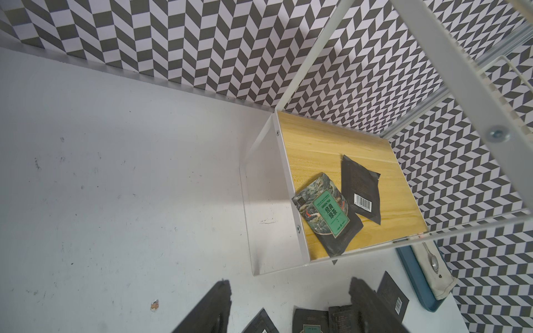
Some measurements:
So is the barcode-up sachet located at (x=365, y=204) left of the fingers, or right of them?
It's right for the barcode-up sachet located at (x=365, y=204).
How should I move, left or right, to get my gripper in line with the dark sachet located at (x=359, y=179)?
Pretty sure it's right.
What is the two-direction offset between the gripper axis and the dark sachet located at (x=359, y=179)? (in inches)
Move the gripper 5.1 inches to the right and 2.0 inches down.
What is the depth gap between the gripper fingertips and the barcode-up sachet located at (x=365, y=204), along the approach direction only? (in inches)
About 6.4 inches, forward only.
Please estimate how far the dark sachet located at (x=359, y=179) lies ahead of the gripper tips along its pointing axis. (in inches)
Roughly 7.6 inches.
